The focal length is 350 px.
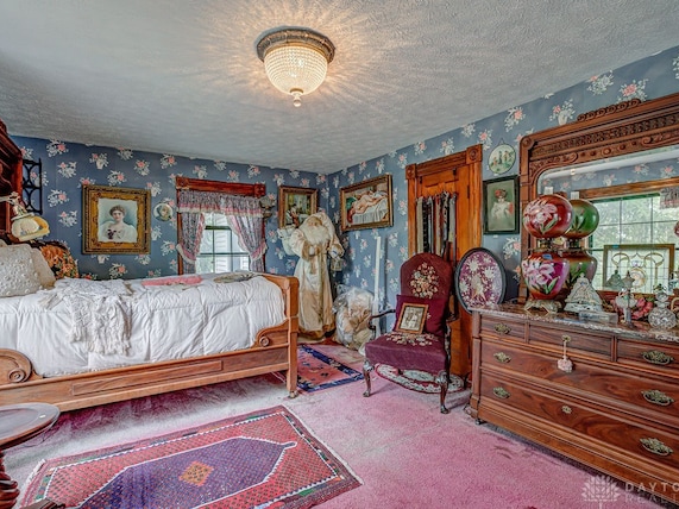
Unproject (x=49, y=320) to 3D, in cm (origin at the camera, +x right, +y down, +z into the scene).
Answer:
(-184, 42, 220)

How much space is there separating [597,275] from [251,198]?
13.4ft

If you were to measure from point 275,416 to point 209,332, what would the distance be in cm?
82

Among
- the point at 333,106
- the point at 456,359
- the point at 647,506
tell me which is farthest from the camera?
the point at 456,359

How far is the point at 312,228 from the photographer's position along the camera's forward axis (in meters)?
4.95

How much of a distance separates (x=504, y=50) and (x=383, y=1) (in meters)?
0.91

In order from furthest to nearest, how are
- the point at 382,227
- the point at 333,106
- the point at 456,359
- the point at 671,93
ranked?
1. the point at 382,227
2. the point at 456,359
3. the point at 333,106
4. the point at 671,93

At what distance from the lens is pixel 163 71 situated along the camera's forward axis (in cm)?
238

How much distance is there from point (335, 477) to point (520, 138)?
9.51ft

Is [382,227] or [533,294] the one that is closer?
[533,294]

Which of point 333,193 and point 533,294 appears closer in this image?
point 533,294

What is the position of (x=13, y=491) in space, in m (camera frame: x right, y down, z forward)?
(-1.40, 1.02, 1.49)

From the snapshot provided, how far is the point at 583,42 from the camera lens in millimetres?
2041

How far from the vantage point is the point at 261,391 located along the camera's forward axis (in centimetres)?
311

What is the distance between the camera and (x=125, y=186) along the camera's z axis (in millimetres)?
4205

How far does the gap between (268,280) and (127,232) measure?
219cm

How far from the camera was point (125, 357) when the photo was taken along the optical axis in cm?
241

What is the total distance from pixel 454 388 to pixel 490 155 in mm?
2171

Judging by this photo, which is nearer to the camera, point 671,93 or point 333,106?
point 671,93

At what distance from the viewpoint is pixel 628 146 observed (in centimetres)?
228

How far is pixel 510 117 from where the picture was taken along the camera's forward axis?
3.01 metres

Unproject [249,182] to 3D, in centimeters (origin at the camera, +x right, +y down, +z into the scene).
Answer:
(-130, -103, 496)

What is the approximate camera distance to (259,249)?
5018 millimetres
